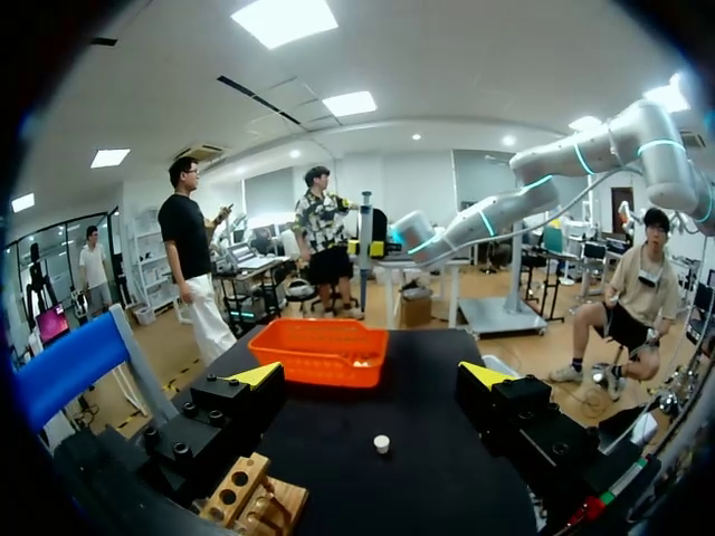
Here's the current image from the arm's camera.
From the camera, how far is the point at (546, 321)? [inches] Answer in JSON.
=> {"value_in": 75.2}
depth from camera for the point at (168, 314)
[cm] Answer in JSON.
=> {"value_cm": 286.7}
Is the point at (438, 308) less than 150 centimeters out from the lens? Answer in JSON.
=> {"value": false}
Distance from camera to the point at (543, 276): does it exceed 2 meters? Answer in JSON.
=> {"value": true}
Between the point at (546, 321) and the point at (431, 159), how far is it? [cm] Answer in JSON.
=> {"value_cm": 409.3}
